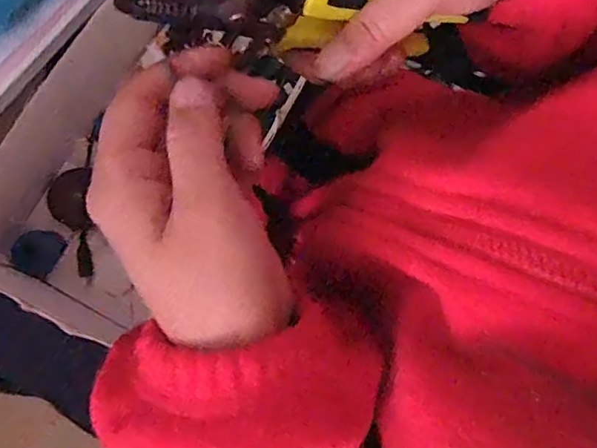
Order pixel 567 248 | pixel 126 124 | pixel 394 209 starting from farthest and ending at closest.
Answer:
pixel 394 209, pixel 126 124, pixel 567 248

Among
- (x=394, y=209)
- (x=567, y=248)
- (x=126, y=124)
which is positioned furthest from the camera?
(x=394, y=209)

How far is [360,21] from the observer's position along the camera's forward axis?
0.230m

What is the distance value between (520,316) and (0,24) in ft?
1.290

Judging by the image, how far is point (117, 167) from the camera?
20.4 centimetres

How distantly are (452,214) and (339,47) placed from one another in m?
0.086

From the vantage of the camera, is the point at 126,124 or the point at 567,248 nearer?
the point at 567,248

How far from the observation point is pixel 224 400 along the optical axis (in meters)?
0.195

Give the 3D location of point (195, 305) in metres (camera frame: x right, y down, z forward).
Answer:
(-0.036, 0.028, 0.200)

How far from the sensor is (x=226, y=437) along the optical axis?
192mm

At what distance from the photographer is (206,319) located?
0.199 metres

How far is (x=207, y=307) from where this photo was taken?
0.199m

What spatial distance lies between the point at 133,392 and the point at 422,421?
0.121 m

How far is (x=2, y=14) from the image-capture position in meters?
0.392

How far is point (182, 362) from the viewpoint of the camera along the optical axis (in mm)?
206

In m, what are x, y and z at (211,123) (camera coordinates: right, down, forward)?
(-0.033, -0.039, 0.211)

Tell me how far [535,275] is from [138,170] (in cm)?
14.5

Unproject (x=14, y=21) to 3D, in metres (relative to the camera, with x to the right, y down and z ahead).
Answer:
(-0.207, -0.148, 0.396)

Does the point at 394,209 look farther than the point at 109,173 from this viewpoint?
Yes

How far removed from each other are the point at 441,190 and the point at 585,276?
61mm

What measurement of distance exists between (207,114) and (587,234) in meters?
0.140

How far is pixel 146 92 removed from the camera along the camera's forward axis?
22.1 centimetres
